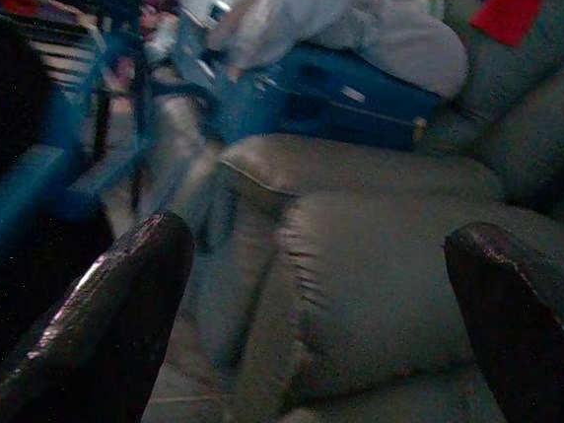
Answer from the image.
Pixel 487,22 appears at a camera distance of 88cm.
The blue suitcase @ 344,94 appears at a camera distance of 74cm.
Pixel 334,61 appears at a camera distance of 70cm.
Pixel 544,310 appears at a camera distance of 6cm.
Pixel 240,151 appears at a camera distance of 65cm.
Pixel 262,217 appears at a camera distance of 61cm.
